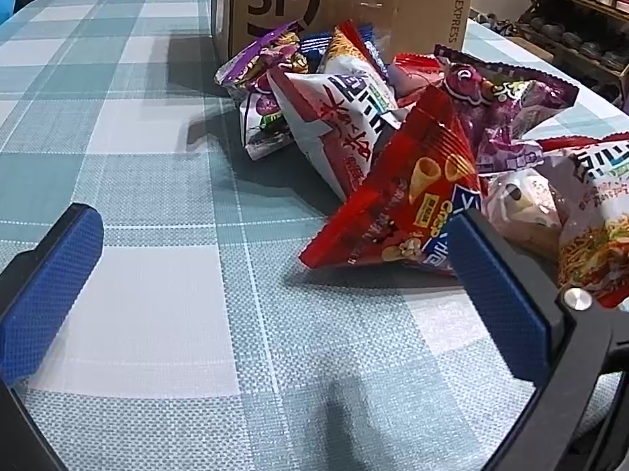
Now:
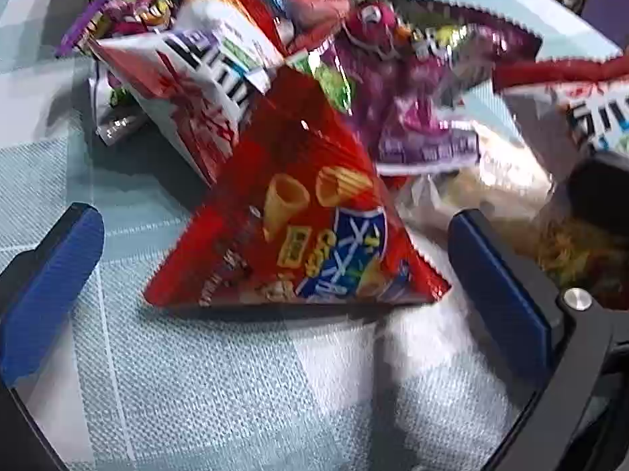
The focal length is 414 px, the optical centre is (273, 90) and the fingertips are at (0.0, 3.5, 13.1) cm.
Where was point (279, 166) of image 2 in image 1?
[423, 152]
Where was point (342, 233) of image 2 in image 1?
[456, 204]
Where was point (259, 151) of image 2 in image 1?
[409, 142]
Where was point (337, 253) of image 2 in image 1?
[451, 220]
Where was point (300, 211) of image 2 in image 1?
[434, 182]
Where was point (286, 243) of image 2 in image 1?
[422, 207]
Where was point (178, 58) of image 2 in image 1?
[338, 92]
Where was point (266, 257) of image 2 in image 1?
[407, 218]
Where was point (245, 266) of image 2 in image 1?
[392, 224]
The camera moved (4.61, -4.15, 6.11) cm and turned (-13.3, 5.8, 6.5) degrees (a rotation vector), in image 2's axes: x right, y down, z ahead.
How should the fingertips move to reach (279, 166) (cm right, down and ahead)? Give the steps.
Same point in image 1: (423, 152)
Lens distortion: small
Corrected for the turn = (423, 152) rotated by (13.3, -5.8, -6.5) degrees = (377, 41)
Shift in y = 41 − 166 = -125 px
Pixels from centre = 41 − 90 = -49 px
Depth = (focal length × move down − pixels from centre × move ahead) ÷ shift = (414 × (-4.15) − (-49) × 6.11) ÷ (-125) = (-1718.1 − (-299.39)) ÷ (-125) = -1418.71 ÷ (-125) = 11.3 cm
Right of the camera = (x − centre x) × depth ÷ focal length = (279 − 273) × 11.3 ÷ 414 = 0.2 cm
Down from the camera = (y − centre y) × depth ÷ focal length = (166 − 90) × 11.3 ÷ 414 = 2.1 cm
From the fingertips = (right, down, depth) − fingertips = (0.2, 2.1, 11.3) − (0.0, 3.5, 13.1) = (0.2, -1.4, -1.8) cm
Between the fingers? maybe
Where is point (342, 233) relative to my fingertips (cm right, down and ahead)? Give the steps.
Same point in image 1: (456, 204)
Lens distortion: noticeable, but triangulation still works here
Corrected for the turn = (456, 204) rotated by (13.3, -5.8, -6.5) degrees = (409, 85)
Shift in y = 85 − 233 = -148 px
Pixels from centre = 85 − 90 = -5 px
Depth = (focal length × move down − pixels from centre × move ahead) ÷ shift = (414 × (-4.15) − (-5) × 6.11) ÷ (-148) = (-1718.1 − (-30.55)) ÷ (-148) = -1687.55 ÷ (-148) = 11.4 cm
Right of the camera ≈ 2.0 cm
Down from the camera ≈ 4.2 cm
From the fingertips = (right, down, depth) − fingertips = (2.0, 4.2, 11.4) − (0.0, 3.5, 13.1) = (2.0, 0.7, -1.7) cm
Between the fingers? yes
